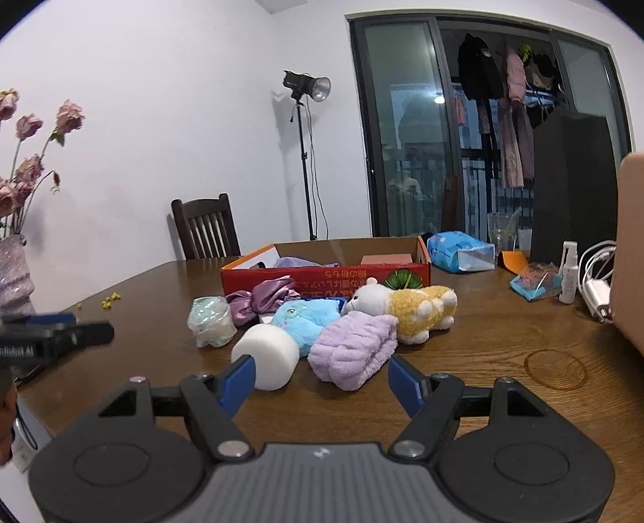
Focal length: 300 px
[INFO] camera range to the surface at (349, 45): 161 centimeters
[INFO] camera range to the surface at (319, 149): 190 centimeters
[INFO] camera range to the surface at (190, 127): 109 centimeters
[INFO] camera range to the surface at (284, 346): 26 centimeters
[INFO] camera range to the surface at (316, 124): 184 centimeters
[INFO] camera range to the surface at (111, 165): 74 centimeters
